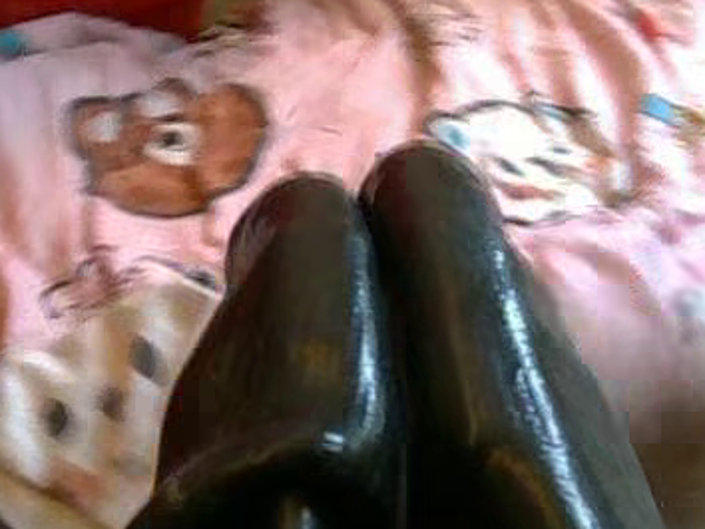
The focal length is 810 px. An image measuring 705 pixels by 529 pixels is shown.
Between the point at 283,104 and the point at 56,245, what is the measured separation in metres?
0.29

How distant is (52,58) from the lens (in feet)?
2.45

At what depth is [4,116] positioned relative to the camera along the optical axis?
635mm

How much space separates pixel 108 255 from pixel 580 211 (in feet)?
1.21

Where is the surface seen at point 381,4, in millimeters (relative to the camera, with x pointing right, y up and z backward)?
(32, 305, -930)

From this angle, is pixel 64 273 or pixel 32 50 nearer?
pixel 64 273

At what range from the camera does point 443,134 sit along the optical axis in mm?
738

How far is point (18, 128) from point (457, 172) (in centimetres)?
61.9

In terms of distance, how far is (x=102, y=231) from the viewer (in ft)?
1.92

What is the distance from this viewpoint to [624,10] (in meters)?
0.96

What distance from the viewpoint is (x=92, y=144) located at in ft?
2.22

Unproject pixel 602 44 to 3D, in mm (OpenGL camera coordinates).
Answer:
(277, 245, -886)

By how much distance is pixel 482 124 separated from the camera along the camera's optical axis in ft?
2.49

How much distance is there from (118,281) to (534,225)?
0.32m

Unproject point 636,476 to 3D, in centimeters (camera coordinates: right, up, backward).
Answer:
(2.9, -2.2, -8.0)

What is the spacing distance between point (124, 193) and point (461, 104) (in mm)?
337

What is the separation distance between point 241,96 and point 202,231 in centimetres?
20.3

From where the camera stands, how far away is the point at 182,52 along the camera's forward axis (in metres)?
0.89

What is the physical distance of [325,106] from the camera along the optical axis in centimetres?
76.7
